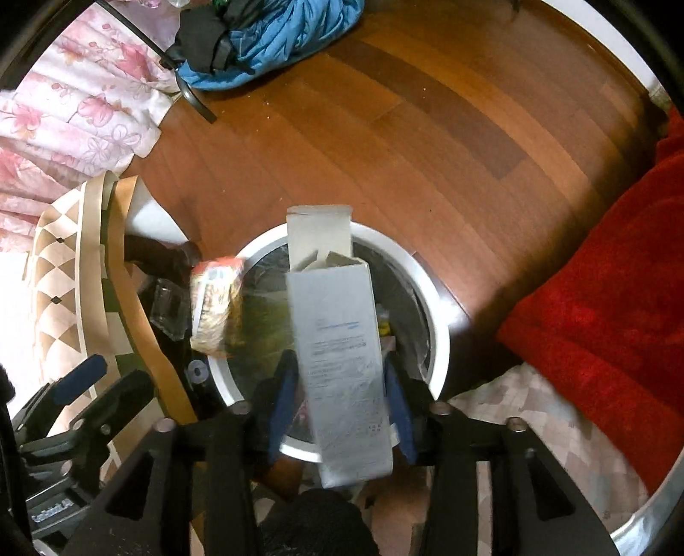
Question: Please report the distance between the lens and the long grey-white cardboard box at pixel (337,342).
a. 11.3 centimeters
b. 17.0 centimeters
c. 7.5 centimeters
d. 4.9 centimeters
Answer: a. 11.3 centimeters

Question: What's the range from the camera to the spot at (555,300)?
a. 25.3 centimeters
b. 5.6 centimeters
c. 11.9 centimeters
d. 53.9 centimeters
Answer: a. 25.3 centimeters

Question: Say which is nearer to the lens: the spot at (366,368) or the spot at (424,325).
a. the spot at (366,368)
b. the spot at (424,325)
Answer: a. the spot at (366,368)

Question: Which is nearer in depth, the spot at (456,417) or the spot at (486,211)?
a. the spot at (456,417)
b. the spot at (486,211)
Answer: a. the spot at (456,417)

